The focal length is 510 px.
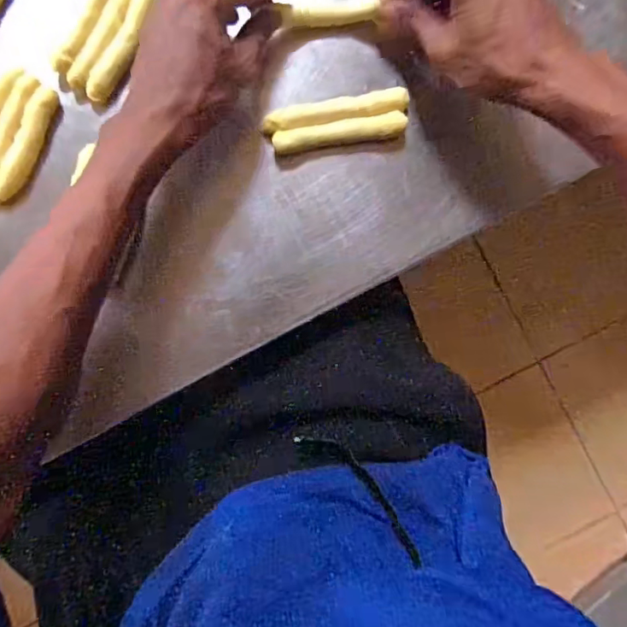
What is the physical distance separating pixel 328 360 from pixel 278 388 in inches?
2.06

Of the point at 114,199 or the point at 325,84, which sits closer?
the point at 114,199

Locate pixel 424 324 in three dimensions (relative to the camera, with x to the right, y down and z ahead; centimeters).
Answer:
(9.7, 0.7, 47.5)

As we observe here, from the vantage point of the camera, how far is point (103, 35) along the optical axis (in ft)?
1.18

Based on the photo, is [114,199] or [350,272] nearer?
[114,199]

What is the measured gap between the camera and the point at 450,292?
464 mm

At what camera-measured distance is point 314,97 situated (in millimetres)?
397

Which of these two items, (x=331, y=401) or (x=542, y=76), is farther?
(x=331, y=401)

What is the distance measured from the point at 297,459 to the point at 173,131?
11.14 inches

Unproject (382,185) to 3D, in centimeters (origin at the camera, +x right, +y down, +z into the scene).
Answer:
(5.3, -10.1, 40.5)

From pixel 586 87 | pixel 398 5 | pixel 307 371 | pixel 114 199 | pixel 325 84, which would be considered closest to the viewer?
pixel 114 199

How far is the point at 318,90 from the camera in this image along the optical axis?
15.63 inches

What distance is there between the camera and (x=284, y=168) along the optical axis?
39.2cm

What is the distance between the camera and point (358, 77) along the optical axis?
0.40 meters

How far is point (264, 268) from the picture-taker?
40.1 centimetres

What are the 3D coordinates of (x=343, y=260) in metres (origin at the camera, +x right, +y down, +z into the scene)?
(0.023, -0.043, 0.408)

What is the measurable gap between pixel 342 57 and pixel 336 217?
5.02 inches

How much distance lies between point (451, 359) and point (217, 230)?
0.23m

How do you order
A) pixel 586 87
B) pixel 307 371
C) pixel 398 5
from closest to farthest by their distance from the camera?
pixel 586 87 < pixel 398 5 < pixel 307 371

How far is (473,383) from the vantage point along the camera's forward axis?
461 millimetres

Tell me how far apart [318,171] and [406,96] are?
8.5 centimetres

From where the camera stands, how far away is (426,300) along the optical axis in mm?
473

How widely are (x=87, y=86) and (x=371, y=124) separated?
220 millimetres
